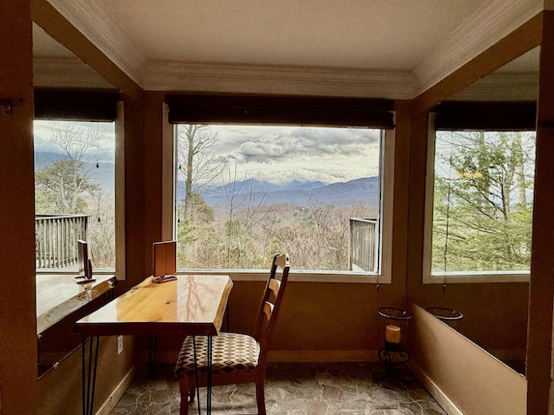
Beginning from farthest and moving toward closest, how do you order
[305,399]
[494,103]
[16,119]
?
[305,399]
[494,103]
[16,119]

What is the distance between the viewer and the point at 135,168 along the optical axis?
2818 millimetres

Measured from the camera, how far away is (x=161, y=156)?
3011 millimetres

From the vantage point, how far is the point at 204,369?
194 cm

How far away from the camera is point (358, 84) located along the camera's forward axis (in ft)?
9.92

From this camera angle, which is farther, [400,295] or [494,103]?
[400,295]

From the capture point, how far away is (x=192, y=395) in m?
2.02

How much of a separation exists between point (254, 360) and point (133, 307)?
0.74 metres

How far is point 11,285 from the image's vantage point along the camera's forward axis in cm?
153

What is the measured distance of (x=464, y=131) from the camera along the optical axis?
2.31 metres

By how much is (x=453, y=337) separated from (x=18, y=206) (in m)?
2.55

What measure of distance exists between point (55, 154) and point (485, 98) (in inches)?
93.9

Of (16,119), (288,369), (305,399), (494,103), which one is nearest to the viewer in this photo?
(16,119)

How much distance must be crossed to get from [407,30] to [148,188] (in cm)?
226

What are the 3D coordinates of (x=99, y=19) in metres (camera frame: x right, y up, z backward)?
(-1.01, 1.07, -2.04)

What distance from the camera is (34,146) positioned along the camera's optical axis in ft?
5.23

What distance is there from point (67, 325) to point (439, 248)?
7.83 ft

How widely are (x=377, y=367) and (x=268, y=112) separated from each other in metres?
2.33

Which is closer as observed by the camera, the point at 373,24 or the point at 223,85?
the point at 373,24

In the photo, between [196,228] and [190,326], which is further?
[196,228]

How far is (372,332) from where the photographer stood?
3120 millimetres

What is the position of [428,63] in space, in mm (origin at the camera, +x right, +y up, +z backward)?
(1138, 1080, -2692)

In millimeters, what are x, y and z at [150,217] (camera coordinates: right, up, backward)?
(-1072, -82, -3013)
